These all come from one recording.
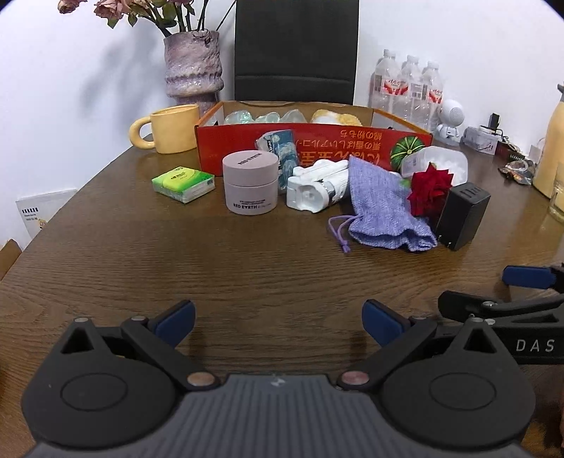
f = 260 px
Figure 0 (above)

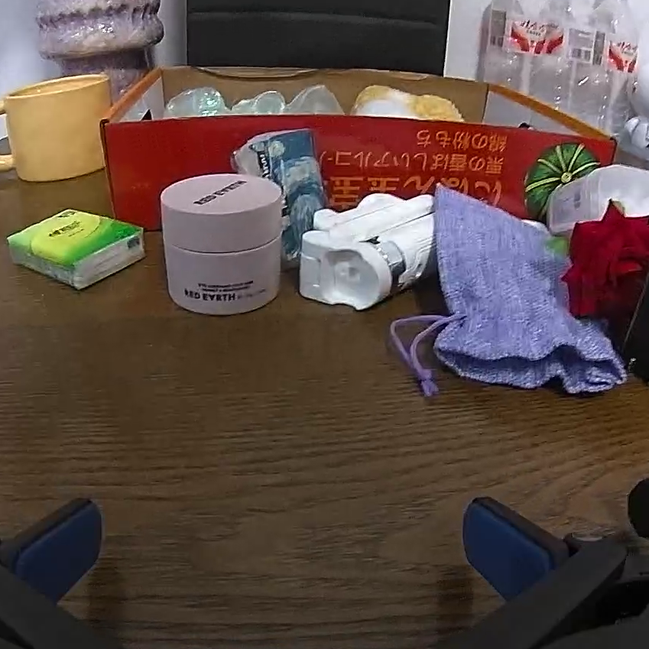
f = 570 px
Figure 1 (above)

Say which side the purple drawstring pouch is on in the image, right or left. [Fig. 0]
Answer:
right
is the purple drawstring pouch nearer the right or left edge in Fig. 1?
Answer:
right
